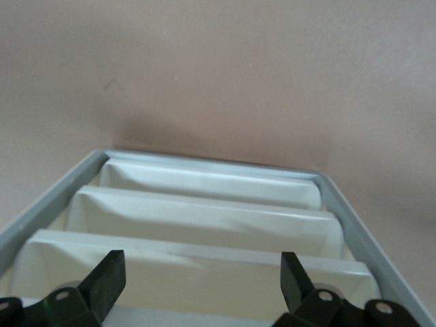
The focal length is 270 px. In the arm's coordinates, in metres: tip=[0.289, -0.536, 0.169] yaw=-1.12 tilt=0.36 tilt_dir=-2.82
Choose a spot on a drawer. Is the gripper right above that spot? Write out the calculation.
Drawer: pixel (197, 272)
Where the gripper would land: (217, 155)
Error right in the image: about -0.006 m
Error up in the image: about -0.022 m
Image right, in the arm's axes = (cos(yaw), sin(yaw)) = (cos(-1.12), sin(-1.12)) = (0.436, -0.900)
Image up, in the arm's axes = (-sin(yaw), cos(yaw)) = (0.900, 0.436)
Move = error right * image right + error up * image up = -0.006 * (0.436, -0.900) + (-0.022) * (0.900, 0.436) = (-0.022, -0.004) m
Target = tip + move = (0.289, -0.536) + (-0.022, -0.004) = (0.267, -0.540) m
Length of the move = sqrt((-0.022)^2 + (-0.004)^2) = 0.022 m
Lined up (within 0.02 m)? 0.022 >= 0.02, so no
